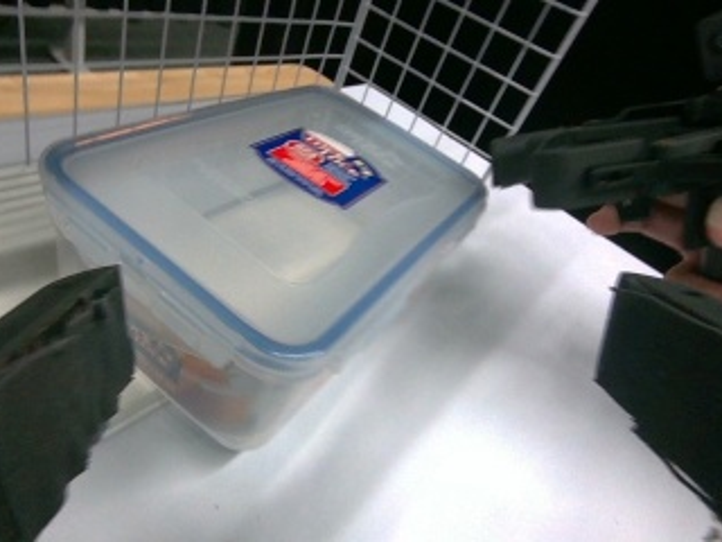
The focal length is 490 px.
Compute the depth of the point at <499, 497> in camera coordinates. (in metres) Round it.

0.23m

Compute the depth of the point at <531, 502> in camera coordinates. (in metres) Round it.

0.23m

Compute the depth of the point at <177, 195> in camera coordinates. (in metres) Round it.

0.17m

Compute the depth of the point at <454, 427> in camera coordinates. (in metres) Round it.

0.25m

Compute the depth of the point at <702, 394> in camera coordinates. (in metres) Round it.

0.08m

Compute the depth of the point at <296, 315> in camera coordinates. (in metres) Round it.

0.15m

